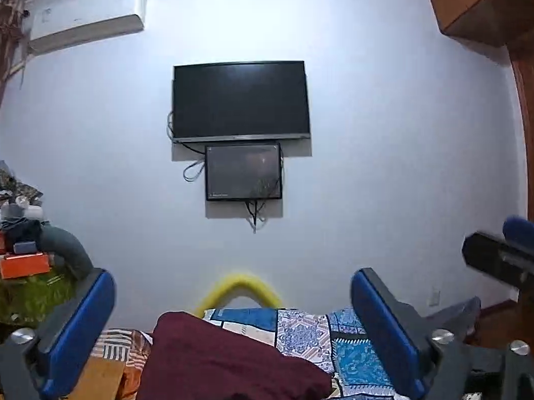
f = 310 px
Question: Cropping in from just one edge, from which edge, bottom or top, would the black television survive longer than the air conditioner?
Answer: Top.

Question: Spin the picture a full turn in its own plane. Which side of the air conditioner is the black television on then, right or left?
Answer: Right.

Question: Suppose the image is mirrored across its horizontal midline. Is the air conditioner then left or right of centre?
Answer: Left.

